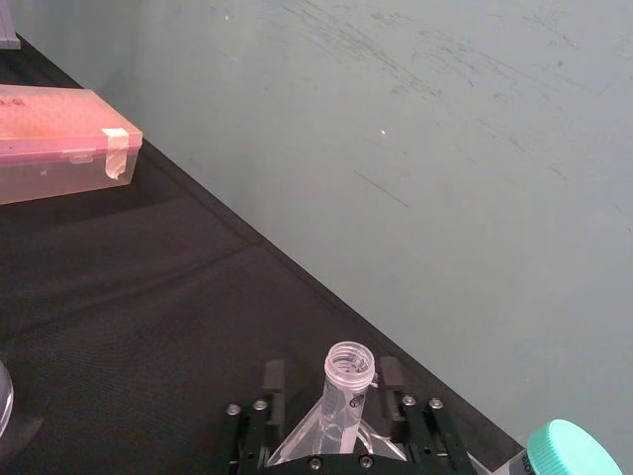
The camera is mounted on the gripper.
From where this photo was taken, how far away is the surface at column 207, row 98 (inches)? I'd estimate 33.3 inches.
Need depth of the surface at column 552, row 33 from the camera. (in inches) 20.2 inches or so.
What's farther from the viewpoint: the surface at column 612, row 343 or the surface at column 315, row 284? The surface at column 612, row 343 is farther.
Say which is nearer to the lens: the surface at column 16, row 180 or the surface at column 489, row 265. The surface at column 16, row 180 is closest.
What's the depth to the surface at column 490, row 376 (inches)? 27.8 inches or so.
